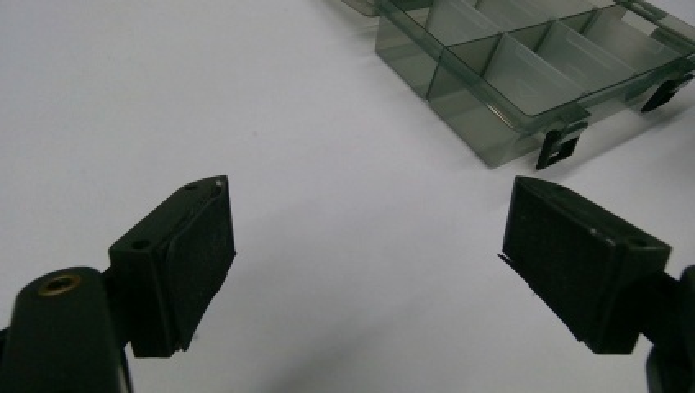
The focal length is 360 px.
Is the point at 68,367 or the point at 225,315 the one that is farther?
the point at 225,315

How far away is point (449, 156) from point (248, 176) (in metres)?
0.115

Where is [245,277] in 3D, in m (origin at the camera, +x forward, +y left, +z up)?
(0.153, 0.044, -0.035)

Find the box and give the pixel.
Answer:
[492, 81]

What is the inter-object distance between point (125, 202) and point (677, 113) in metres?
0.367

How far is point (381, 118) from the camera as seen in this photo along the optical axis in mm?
221

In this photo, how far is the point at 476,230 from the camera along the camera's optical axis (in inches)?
7.10

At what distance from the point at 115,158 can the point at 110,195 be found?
0.080 ft

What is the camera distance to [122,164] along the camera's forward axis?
17.9 cm

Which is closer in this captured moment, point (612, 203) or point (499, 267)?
point (499, 267)

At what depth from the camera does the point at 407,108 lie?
22.9cm

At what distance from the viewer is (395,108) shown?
228mm

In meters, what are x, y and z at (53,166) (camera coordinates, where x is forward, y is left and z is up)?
(0.174, 0.145, 0.015)

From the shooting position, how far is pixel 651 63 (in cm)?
23.3

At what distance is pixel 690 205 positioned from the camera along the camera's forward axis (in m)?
0.208

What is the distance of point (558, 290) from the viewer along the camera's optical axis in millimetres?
80

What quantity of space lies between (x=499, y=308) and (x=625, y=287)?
97 mm

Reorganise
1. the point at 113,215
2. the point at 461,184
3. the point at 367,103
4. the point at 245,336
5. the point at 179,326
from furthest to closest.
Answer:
the point at 367,103 → the point at 461,184 → the point at 113,215 → the point at 245,336 → the point at 179,326
